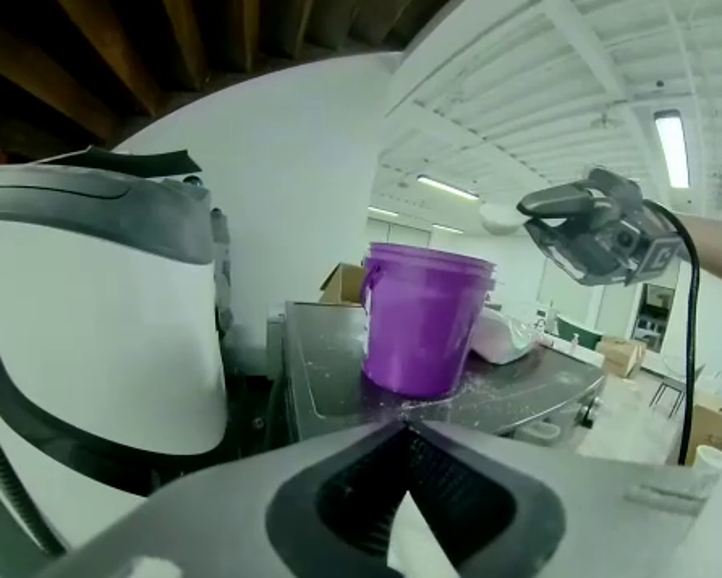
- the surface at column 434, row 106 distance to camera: 2.1 m
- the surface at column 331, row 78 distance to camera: 1.3 m
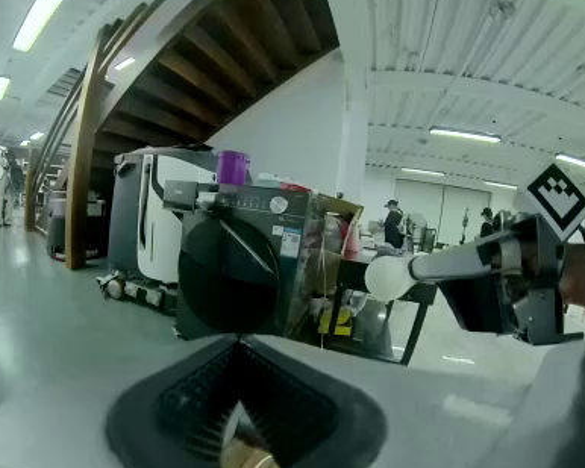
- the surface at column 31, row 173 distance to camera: 1.8 m
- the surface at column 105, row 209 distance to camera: 1.9 m
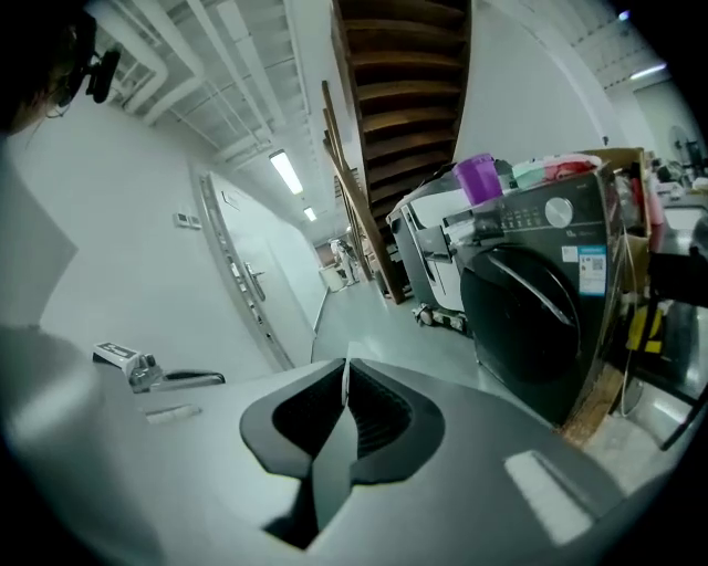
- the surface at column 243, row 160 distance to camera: 1.5 m
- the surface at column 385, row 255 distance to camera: 2.0 m
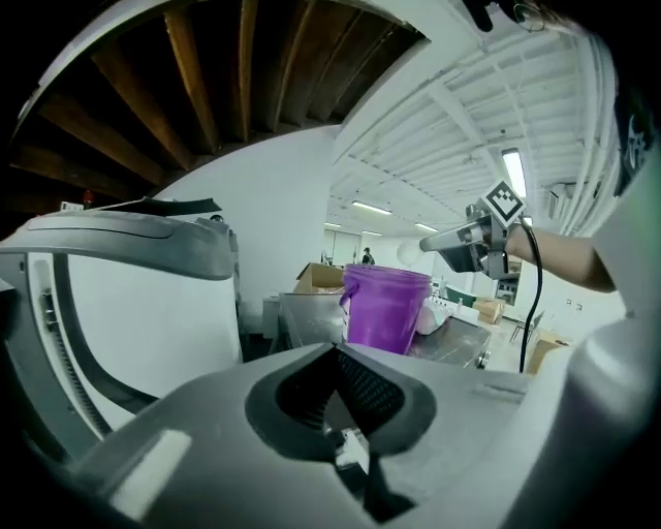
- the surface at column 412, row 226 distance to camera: 5.2 m
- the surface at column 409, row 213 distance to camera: 4.1 m
